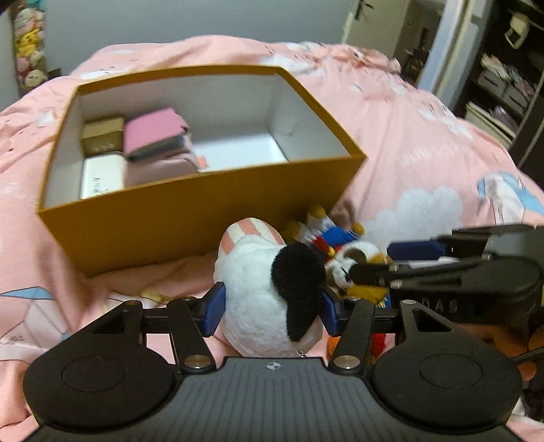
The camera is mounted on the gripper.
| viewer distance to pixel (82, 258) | 0.180 metres |
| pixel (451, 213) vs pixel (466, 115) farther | pixel (466, 115) |
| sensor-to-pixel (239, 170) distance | 0.183 metres |
